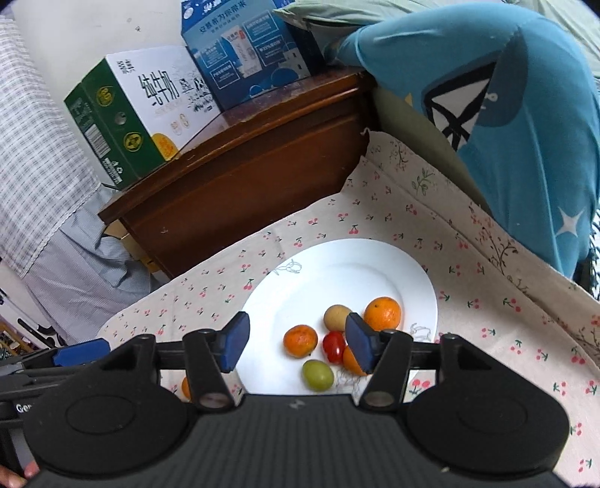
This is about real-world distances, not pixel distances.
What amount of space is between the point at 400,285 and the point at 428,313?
4.7 centimetres

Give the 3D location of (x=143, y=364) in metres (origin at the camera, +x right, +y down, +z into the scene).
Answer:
(-0.045, 0.033, 0.069)

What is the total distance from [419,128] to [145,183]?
37.9 centimetres

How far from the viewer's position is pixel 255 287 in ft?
1.15

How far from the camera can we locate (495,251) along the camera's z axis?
0.603 ft

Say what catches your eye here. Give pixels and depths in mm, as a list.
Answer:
- wooden nightstand (263, 165): 397 mm
- green fruit (318, 374): 209 mm
- red tomato (334, 347): 225 mm
- tan round fruit (336, 317): 240 mm
- white plate (413, 274): 252 mm
- cherry-print cloth (469, 319): 205 mm

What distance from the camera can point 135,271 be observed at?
2.172 ft

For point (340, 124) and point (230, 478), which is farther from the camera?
point (340, 124)

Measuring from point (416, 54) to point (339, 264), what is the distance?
23.1cm

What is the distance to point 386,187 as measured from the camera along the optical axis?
332mm

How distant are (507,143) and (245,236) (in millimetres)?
415

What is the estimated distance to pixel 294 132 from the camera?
36.9 cm

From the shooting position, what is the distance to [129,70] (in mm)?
294

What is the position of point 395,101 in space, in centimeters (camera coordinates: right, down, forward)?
(11.6, -17.7, 28.0)

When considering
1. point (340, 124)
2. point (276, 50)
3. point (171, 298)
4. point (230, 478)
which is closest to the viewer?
point (230, 478)

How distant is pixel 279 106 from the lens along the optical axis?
330mm

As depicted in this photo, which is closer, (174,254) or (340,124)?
(340,124)

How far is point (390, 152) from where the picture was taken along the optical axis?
31.8 cm
